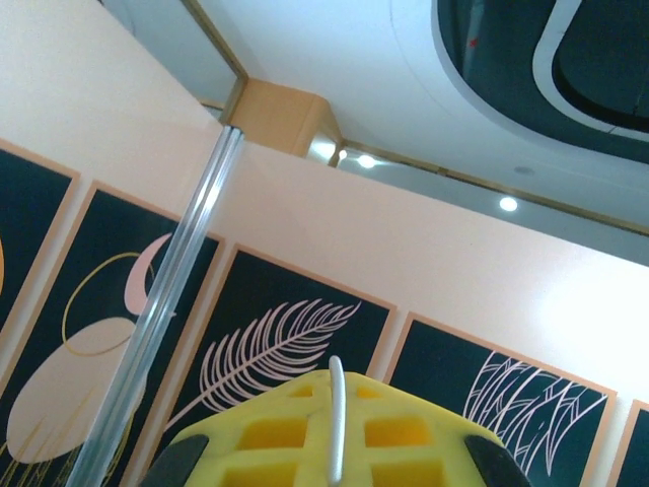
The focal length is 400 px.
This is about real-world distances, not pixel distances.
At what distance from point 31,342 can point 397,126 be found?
2902mm

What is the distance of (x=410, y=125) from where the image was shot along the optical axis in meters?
2.972

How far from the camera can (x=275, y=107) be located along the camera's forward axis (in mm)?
3179

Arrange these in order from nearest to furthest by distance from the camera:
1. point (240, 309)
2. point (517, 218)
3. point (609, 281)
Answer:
point (609, 281) < point (240, 309) < point (517, 218)

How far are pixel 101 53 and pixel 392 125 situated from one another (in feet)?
9.190

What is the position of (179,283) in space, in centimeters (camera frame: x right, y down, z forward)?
(-27.6, 7.3, 77.6)

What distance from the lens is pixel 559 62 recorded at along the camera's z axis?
184.9 cm

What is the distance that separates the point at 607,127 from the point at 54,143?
7.870ft

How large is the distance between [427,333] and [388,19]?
182.2 cm

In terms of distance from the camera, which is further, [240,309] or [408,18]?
[408,18]

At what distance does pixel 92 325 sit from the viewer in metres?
0.650

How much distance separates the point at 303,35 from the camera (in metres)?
2.388

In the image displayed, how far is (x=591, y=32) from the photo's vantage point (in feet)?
5.401

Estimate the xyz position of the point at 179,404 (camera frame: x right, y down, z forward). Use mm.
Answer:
(-268, 297, 748)

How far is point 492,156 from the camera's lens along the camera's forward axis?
9.562 ft

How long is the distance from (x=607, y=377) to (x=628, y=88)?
1.847 meters

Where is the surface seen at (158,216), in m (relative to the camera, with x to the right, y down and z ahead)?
(-0.290, -0.052, 0.708)

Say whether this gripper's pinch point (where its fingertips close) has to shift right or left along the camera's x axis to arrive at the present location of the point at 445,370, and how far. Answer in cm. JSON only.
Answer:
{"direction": "right", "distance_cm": 20.0}

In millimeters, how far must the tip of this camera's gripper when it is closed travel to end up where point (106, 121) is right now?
575

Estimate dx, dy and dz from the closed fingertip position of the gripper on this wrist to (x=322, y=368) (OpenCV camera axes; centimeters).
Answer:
(-0.1, 18.1, 60.7)

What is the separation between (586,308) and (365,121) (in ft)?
9.277

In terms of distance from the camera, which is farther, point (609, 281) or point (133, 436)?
point (133, 436)

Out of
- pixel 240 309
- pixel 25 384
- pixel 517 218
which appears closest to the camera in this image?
pixel 25 384

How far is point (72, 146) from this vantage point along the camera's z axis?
0.509 metres

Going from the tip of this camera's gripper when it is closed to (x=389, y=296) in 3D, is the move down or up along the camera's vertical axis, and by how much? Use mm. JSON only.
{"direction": "down", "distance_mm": 54}

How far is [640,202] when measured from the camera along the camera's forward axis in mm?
2674

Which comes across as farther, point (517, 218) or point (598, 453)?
point (517, 218)
